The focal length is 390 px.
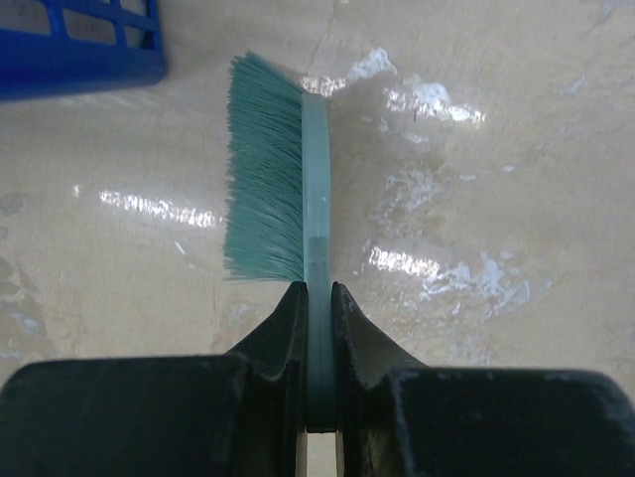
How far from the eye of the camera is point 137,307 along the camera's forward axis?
0.887 feet

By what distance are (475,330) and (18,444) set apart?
0.862 ft

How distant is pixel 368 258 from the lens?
9.70 inches

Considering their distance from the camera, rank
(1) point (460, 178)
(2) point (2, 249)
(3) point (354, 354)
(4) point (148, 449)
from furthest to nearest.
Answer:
1. (2) point (2, 249)
2. (1) point (460, 178)
3. (3) point (354, 354)
4. (4) point (148, 449)

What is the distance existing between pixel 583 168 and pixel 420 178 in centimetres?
9.2

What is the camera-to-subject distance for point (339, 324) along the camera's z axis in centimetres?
10.3

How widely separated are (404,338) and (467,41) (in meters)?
0.18

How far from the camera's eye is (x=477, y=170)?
0.733 ft

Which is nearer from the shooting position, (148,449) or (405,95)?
(148,449)

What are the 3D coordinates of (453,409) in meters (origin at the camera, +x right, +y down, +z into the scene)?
(0.010, 0.013, 0.032)

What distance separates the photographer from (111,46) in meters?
0.15

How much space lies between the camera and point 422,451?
3.0 centimetres

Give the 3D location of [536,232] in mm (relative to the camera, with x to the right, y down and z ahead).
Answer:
(127, -8, 233)

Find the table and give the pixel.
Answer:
(495, 149)

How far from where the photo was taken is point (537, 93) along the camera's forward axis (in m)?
0.21

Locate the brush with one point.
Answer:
[264,169]

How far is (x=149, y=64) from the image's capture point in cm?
19.0

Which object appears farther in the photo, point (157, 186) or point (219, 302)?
point (219, 302)
